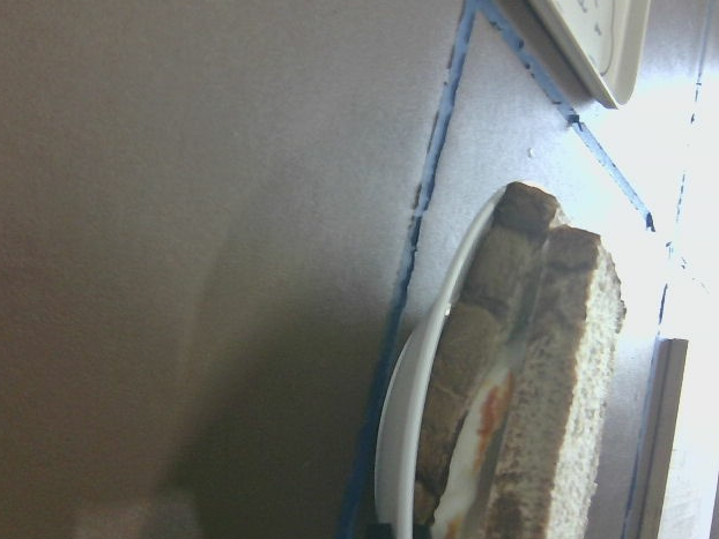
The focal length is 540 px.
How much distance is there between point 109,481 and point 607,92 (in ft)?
1.08

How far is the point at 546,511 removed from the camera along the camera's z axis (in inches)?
5.66

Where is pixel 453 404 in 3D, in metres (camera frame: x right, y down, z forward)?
(0.029, 0.042, 0.166)

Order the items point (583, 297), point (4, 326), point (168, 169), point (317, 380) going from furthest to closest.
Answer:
1. point (317, 380)
2. point (583, 297)
3. point (168, 169)
4. point (4, 326)

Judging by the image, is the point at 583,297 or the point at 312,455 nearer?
the point at 583,297

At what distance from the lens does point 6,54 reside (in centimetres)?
11.1

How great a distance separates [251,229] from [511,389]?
0.296 ft

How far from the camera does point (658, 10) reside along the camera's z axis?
42.8 centimetres

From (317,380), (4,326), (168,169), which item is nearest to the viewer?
(4,326)

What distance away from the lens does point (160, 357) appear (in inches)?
5.54

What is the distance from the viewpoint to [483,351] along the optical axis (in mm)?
167

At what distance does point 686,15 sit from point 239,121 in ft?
1.67

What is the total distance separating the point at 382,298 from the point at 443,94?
0.295 feet

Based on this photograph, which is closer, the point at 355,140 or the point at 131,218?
the point at 131,218

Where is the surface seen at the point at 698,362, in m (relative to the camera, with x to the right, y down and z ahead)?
(0.371, 0.103, 0.586)

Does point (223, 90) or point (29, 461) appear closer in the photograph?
point (29, 461)

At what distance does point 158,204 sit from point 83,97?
30mm

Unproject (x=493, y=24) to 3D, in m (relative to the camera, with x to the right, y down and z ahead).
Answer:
(0.061, -0.113, 0.248)

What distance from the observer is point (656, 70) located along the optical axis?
0.43 metres

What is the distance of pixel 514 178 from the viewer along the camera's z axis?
10.84 inches

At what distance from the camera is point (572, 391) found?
0.15 metres

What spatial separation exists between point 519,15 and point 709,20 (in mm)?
431

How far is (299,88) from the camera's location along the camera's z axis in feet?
0.55
